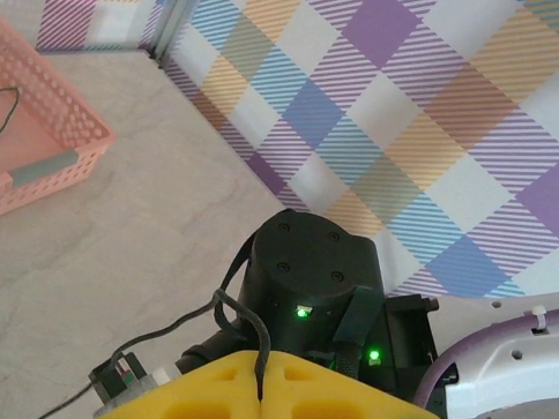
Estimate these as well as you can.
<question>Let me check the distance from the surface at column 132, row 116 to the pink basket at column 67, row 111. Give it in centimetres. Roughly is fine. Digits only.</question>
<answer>16</answer>
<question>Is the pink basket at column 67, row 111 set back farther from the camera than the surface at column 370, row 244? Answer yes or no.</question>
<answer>Yes.</answer>
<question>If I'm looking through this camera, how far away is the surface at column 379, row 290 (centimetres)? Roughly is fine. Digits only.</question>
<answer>22</answer>
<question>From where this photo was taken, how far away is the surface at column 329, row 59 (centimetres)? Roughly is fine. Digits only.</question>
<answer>73</answer>
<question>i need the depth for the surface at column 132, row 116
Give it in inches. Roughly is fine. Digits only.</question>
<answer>28</answer>
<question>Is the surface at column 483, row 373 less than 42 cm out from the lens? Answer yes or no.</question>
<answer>Yes.</answer>
